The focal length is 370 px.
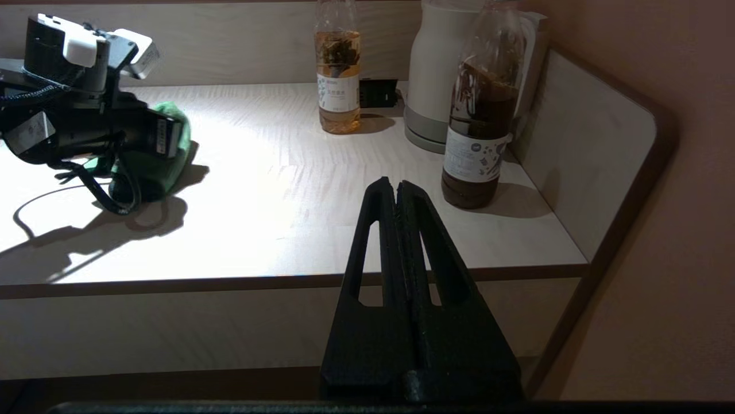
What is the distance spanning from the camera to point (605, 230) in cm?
35.3

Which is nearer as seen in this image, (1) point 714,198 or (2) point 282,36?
(1) point 714,198

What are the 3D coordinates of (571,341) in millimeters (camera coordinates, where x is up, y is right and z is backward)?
(-163, 248, -452)

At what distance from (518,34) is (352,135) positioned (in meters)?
0.300

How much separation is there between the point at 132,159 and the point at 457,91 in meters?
0.374

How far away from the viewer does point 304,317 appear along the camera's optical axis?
0.397 m

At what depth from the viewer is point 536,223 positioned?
16.54 inches

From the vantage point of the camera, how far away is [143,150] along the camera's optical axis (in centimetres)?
43.4

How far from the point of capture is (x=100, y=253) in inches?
14.98

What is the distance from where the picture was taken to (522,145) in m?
0.497

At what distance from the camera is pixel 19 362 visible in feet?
1.339

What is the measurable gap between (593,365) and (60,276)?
56.7cm

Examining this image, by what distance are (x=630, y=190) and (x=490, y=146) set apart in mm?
128

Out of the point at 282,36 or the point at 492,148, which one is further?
the point at 282,36

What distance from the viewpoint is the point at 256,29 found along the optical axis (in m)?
0.701

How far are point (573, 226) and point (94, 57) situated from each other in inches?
19.46

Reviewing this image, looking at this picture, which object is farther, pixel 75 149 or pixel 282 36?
pixel 282 36

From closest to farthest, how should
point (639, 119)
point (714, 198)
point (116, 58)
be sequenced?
point (714, 198) < point (639, 119) < point (116, 58)

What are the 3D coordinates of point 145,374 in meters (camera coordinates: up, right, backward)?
(-0.201, -0.272, -0.446)

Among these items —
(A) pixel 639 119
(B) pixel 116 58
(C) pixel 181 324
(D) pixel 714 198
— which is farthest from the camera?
(C) pixel 181 324

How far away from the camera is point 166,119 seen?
0.431 metres

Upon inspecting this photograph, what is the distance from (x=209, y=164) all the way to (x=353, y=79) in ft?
0.782

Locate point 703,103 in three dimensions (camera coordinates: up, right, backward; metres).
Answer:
(0.078, 0.249, -0.274)
